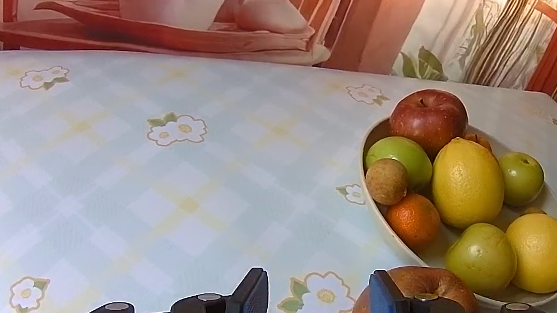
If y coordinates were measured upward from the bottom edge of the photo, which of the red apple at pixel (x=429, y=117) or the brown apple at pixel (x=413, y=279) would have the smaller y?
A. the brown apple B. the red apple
A. the brown apple
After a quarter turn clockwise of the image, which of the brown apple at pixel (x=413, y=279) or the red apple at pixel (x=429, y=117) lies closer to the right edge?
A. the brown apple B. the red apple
B. the red apple
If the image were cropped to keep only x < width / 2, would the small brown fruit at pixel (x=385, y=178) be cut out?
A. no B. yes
B. yes
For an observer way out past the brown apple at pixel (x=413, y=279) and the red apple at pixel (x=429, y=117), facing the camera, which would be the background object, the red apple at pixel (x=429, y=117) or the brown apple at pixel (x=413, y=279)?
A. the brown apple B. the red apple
A. the brown apple
